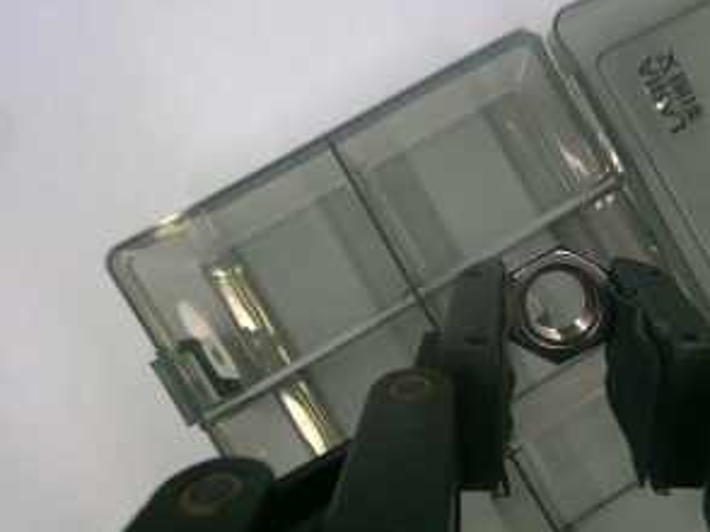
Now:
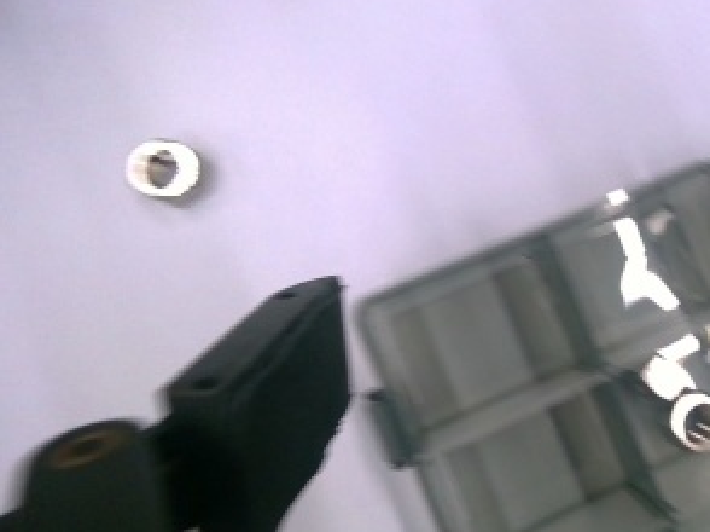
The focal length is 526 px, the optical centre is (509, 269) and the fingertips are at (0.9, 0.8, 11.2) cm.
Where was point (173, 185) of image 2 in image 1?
out of view
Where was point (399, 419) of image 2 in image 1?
[180, 374]
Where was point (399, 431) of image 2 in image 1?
[183, 387]
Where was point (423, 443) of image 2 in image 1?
[213, 399]
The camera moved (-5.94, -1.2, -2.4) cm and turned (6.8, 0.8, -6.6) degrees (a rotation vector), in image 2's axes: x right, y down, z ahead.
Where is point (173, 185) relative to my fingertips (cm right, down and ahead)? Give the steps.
In image 1: out of view, so can't triangulate
Depth: about 18.5 cm
Right of the camera: about -12.0 cm
Down from the camera: about -3.0 cm
Offset = (right, down, depth) - fingertips = (-12.0, -3.0, 18.5) - (0.9, 0.8, 11.2) = (-12.9, -3.8, 7.3) cm
Is that point where the fingertips would close? no
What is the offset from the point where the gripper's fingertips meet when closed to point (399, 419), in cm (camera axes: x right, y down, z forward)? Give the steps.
In image 1: (180, 374)
Lens distortion: small
Without the rotation = (180, 374) rotated by (-6.8, -0.8, 6.6) degrees = (147, 401)
Parallax in x = 147 - 399 = -252 px
Pixels from centre = 147 - 509 = -362 px
Depth = (focal length * move right - pixels from centre * move ahead) / parallax = (526 * (-5.94) - (-362) * (-2.4)) / (-252) = (-3124.44 - 868.8) / (-252) = -3993.24 / (-252) = 15.8 cm
Right of the camera = (x - centre x) * depth / focal length = (399 - 509) * 15.8 / 526 = -3.3 cm
Down from the camera = (y - centre y) * depth / focal length = (419 - 269) * 15.8 / 526 = 4.5 cm
Offset = (right, down, depth) - fingertips = (-3.3, 4.5, 15.8) - (0.9, 0.8, 11.2) = (-4.2, 3.7, 4.6) cm
Is that point where the fingertips would close? no
